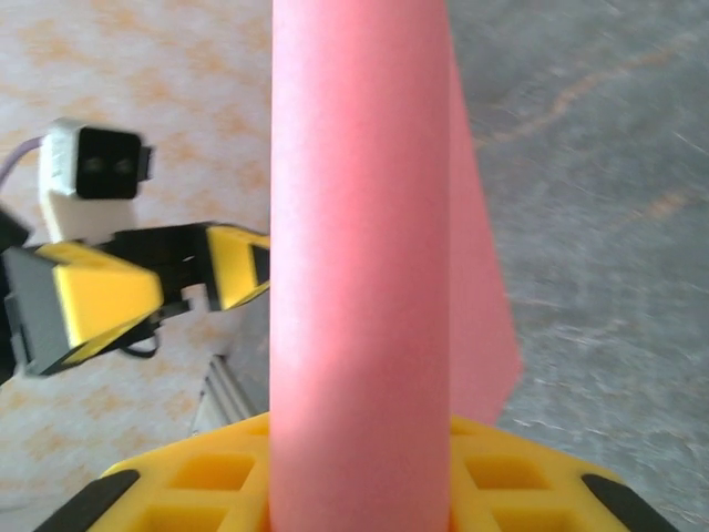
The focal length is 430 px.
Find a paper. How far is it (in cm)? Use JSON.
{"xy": [360, 409], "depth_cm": 4.9}
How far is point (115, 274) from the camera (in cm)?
18.1
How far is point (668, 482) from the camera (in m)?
0.219
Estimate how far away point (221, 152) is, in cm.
69.9
